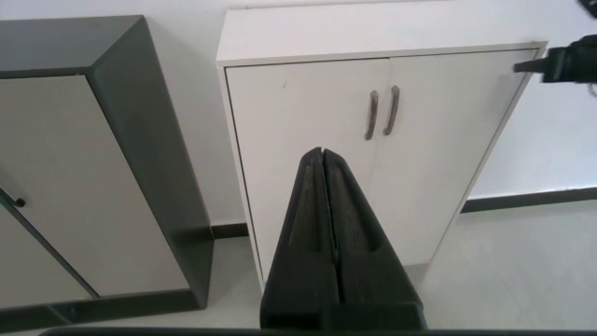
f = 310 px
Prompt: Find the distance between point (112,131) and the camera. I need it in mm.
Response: 489 mm

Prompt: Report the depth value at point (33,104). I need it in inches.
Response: 18 in

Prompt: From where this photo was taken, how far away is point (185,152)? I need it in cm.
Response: 85 cm

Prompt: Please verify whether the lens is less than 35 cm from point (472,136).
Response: No

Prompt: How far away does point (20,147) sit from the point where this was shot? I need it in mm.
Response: 498 mm

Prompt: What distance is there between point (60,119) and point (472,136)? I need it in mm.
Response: 697 mm

